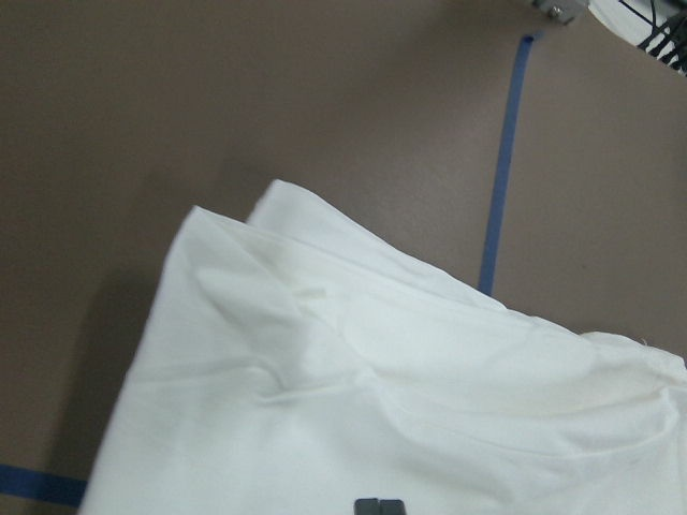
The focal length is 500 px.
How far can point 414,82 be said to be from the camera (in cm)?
32.9

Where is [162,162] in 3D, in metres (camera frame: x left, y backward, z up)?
(0.092, -0.253, 0.050)

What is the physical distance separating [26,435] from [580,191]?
0.367m

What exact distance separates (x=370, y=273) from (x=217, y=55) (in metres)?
0.148

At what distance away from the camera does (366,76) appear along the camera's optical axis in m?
0.315

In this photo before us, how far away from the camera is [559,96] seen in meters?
0.382

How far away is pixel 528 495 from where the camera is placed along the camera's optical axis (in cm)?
27.0

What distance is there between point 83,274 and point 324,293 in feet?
0.376

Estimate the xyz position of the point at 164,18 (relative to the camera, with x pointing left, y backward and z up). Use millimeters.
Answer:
(98, -272, 132)

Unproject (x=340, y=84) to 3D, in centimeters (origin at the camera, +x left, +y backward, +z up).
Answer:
(0.2, -30.6, 10.8)

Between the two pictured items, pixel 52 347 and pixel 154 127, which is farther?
pixel 154 127

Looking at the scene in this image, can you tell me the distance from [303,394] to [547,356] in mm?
159

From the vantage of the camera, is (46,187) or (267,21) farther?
(267,21)

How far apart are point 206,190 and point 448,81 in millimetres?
186

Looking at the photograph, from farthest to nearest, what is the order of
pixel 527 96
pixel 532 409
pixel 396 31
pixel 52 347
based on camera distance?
pixel 527 96 → pixel 396 31 → pixel 532 409 → pixel 52 347

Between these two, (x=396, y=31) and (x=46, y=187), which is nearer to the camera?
(x=46, y=187)

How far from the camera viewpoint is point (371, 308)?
27.1 centimetres

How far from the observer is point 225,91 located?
275 millimetres

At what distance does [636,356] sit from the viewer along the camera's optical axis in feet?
1.100

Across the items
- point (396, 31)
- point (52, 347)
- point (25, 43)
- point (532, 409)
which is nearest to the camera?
point (52, 347)

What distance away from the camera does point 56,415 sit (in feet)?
0.696

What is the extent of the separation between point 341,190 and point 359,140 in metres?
0.037

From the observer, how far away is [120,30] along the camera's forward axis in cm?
26.2
